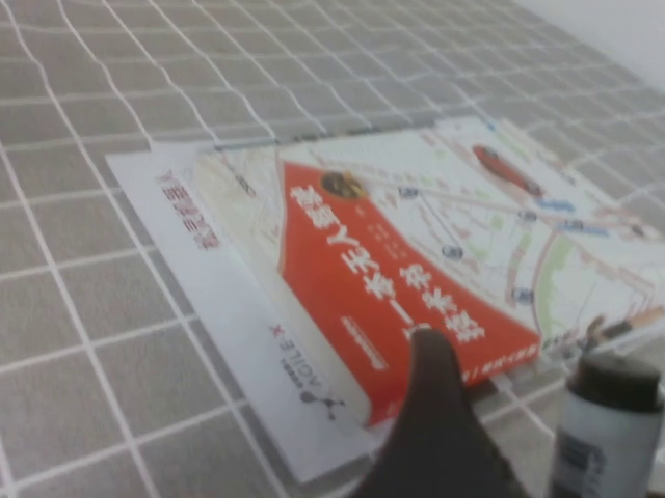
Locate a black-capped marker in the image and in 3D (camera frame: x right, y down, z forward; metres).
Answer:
(608, 416), at (0.046, 0.026, 0.102)

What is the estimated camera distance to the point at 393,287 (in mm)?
288

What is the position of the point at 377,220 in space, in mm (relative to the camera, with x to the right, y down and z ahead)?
(28, -19, 327)

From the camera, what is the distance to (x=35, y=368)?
235 mm

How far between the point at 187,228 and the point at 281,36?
0.930 ft

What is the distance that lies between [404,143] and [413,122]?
2.98 inches

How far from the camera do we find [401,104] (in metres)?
0.490

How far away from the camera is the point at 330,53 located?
0.535 metres

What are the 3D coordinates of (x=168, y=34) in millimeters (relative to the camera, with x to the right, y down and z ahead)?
(-119, -171, 487)

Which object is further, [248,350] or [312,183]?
[312,183]

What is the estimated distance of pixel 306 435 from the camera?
238 millimetres

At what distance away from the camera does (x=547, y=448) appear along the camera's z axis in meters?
0.263

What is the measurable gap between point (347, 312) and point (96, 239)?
0.124 metres

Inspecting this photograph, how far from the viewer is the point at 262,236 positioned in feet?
0.977

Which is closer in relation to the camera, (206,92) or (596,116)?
(206,92)

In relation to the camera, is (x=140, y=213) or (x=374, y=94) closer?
(x=140, y=213)

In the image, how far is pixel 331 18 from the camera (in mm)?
603

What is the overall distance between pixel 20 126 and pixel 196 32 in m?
0.196
